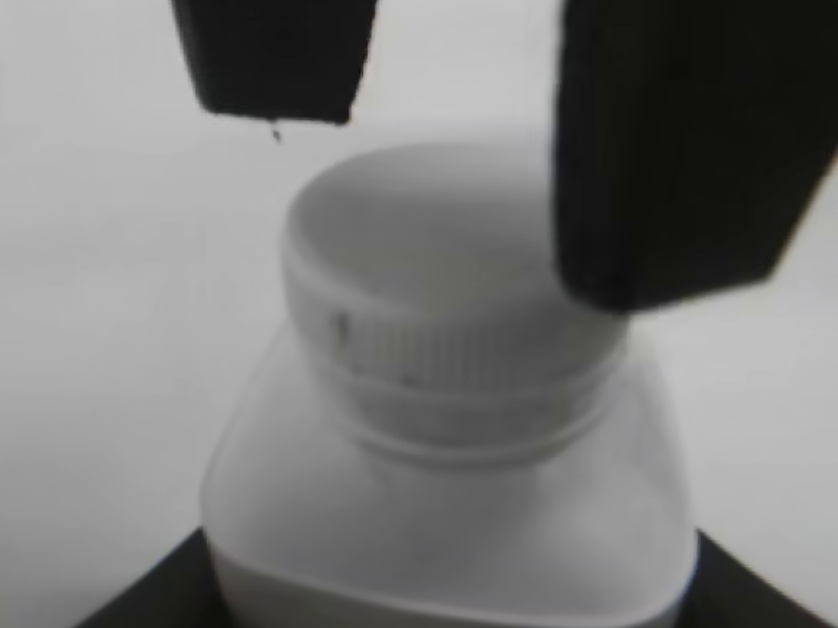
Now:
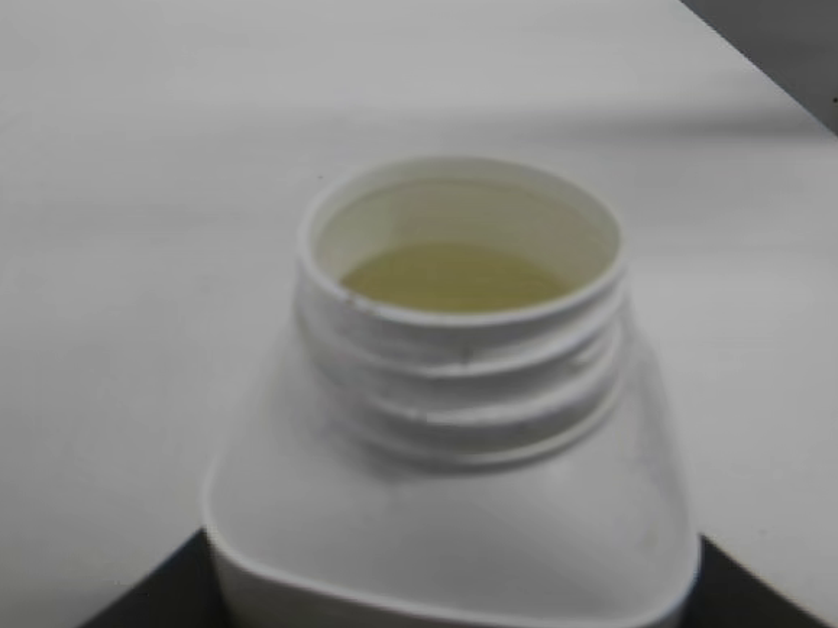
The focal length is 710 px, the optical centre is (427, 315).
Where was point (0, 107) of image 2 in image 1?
[21, 110]
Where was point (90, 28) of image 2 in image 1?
[110, 32]
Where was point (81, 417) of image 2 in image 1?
[99, 418]
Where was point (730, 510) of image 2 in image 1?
[746, 521]
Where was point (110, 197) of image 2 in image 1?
[129, 200]
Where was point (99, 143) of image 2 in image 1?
[118, 147]
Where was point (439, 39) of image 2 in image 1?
[455, 45]
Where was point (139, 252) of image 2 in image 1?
[157, 255]
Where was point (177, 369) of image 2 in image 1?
[193, 372]
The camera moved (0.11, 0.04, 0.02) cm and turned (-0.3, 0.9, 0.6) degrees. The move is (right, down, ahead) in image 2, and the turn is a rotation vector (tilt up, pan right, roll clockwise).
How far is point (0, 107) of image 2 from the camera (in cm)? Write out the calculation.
In image 1: (21, 110)
Lens distortion: small
Without the rotation = (21, 110) rotated by (0.3, -0.9, -0.6) degrees = (3, 108)
Parallax in x = 3 - 0 = 3 px, too small to triangulate
Depth by eye ≈ 32.1 cm
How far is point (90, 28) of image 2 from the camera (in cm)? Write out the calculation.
In image 1: (110, 32)
Lens distortion: small
Without the rotation = (110, 32) rotated by (0.3, -0.9, -0.6) degrees = (93, 29)
Parallax in x = 93 - 90 = 3 px, too small to triangulate
Depth by eye ≈ 39.3 cm
